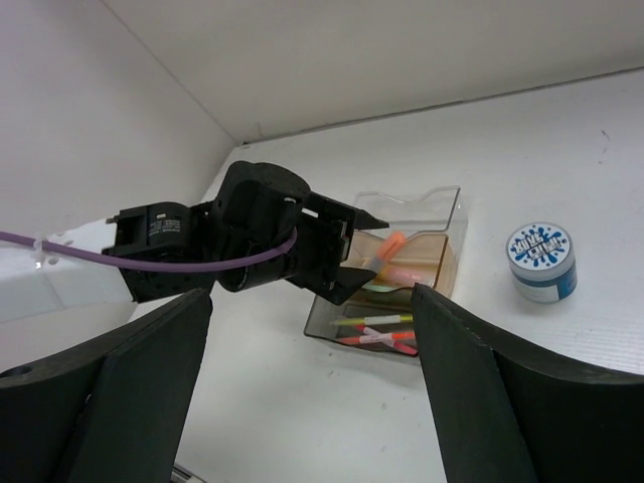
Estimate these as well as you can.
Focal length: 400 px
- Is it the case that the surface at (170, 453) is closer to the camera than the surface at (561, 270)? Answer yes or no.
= yes
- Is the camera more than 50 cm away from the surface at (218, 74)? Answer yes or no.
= yes
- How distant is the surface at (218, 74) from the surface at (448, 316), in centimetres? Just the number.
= 96.3
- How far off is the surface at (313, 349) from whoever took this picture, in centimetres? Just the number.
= 57.1
